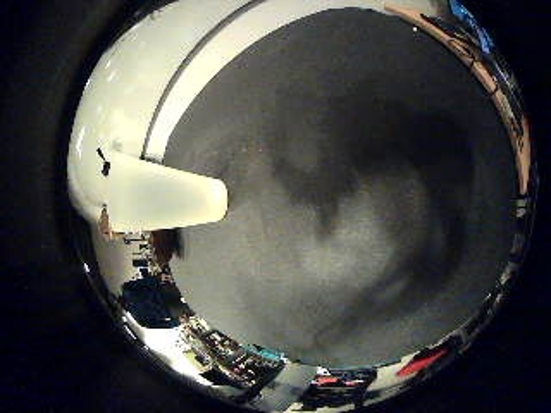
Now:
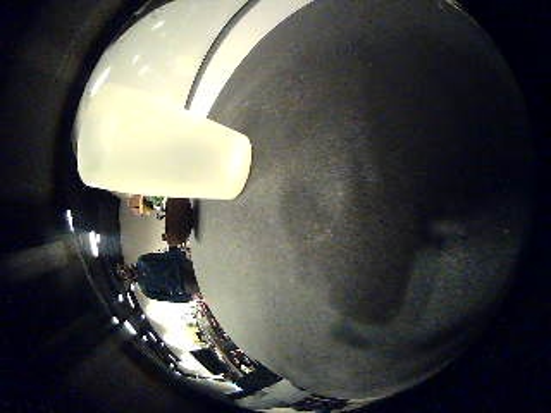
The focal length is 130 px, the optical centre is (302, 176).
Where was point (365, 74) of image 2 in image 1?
[283, 155]
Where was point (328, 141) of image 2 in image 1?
[266, 192]
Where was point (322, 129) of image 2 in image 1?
[264, 185]
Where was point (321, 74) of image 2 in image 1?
[262, 148]
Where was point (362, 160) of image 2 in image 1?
[279, 201]
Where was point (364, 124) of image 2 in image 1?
[280, 185]
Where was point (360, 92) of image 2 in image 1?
[280, 166]
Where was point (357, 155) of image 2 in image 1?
[278, 199]
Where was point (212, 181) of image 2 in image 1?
[208, 213]
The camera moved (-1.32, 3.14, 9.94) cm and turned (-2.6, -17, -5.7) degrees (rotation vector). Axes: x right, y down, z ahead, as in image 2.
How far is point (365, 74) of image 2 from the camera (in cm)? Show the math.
Match in image 1: (283, 155)
Lens distortion: too large to triangulate
Depth by eye ≈ 6.5 cm
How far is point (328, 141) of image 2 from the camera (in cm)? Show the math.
Match in image 1: (266, 192)
Lens distortion: small
Corrected for the turn = (266, 192) rotated by (2.6, 17, 5.7) degrees = (304, 184)
Disparity in y = 184 − 141 = 43 px
Pixels from centre = 184 − 176 = 8 px
Depth = (focal length × move down − pixels from centre × move ahead) / disparity = (130 × 3.14 − 8 × 9.94) / 43 = (408.2 − 79.52) / 43 = 328.68 / 43 = 7.6 cm
